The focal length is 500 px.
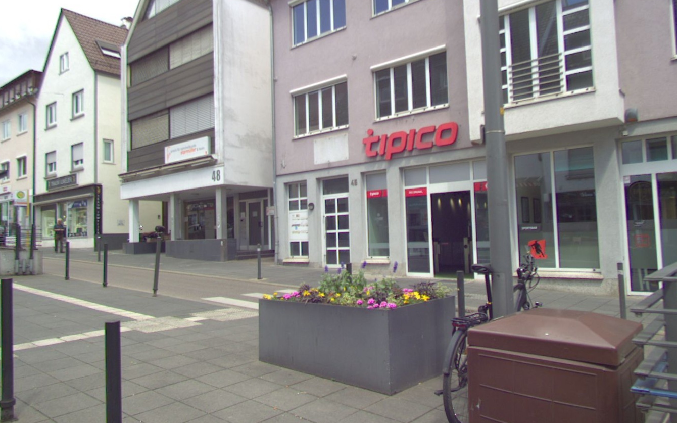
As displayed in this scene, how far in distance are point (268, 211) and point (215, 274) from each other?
6.49 m

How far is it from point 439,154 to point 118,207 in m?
19.8

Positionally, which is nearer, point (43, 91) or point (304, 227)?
point (304, 227)

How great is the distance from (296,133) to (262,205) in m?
5.72

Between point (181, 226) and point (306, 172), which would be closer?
point (306, 172)

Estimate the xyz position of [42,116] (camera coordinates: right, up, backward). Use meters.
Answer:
(-18.11, 5.66, -30.02)

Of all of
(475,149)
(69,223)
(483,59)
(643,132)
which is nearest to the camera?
(483,59)

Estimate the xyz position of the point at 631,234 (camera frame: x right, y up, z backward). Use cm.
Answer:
(611, -47, -1080)

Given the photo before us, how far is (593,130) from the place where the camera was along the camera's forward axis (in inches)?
432

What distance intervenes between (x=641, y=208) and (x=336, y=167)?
8.00 metres

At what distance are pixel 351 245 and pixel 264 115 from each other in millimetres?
6869

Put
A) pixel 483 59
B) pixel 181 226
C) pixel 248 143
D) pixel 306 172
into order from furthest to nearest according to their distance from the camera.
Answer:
1. pixel 181 226
2. pixel 248 143
3. pixel 306 172
4. pixel 483 59

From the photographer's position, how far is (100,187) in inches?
1018

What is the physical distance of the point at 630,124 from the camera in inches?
415

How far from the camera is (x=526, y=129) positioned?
11.1m

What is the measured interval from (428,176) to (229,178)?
8.53 meters

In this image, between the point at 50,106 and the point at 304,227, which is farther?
the point at 50,106

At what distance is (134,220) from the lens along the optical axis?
926 inches

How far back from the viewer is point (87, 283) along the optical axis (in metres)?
12.0

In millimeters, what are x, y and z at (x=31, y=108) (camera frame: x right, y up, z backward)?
(-19545, 6366, -31163)

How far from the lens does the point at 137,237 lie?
23.6 meters

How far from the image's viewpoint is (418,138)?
44.4ft

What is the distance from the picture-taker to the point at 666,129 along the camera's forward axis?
10182 millimetres
